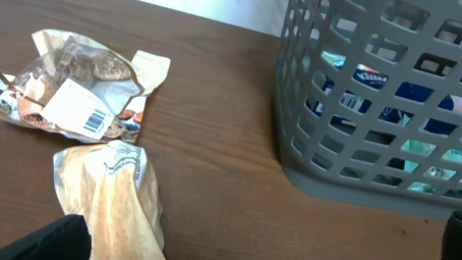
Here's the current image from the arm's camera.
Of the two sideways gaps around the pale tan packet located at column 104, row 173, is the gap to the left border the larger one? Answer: No.
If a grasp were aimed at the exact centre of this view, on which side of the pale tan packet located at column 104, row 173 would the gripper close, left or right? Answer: Right.
